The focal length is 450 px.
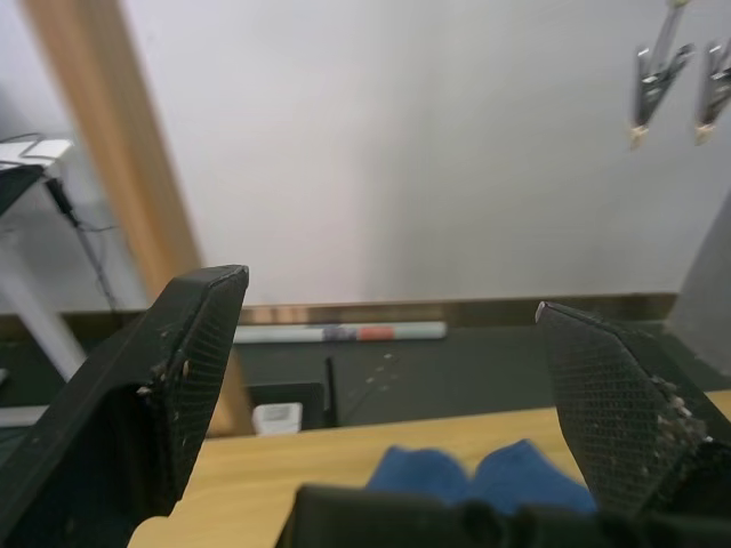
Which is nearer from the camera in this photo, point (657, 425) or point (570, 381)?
point (657, 425)

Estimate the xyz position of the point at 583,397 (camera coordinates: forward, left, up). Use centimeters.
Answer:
(8.4, -4.2, -2.5)

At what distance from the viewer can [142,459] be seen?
0.063m

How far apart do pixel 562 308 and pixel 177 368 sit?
7.9cm

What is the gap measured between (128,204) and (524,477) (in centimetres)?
29.2

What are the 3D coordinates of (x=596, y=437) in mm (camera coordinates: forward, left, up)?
(79, -42, -30)

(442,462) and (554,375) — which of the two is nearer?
(554,375)

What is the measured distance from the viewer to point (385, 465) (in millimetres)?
321

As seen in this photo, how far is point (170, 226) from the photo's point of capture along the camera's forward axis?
0.927 feet

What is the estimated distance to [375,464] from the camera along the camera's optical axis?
327 millimetres

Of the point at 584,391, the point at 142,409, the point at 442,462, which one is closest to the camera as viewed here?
the point at 142,409

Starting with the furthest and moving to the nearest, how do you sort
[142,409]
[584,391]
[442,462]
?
[442,462]
[584,391]
[142,409]

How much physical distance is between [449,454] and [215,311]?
0.272 meters

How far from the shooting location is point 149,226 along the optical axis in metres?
0.264

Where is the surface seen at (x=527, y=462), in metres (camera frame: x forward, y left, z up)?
(0.288, -0.107, -0.127)

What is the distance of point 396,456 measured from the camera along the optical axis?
0.322 metres

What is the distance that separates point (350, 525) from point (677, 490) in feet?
0.164

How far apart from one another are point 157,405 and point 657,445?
7.2cm

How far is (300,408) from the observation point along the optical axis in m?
1.043

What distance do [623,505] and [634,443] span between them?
1.1cm

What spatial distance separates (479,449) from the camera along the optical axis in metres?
0.313

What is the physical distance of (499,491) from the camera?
0.925 ft
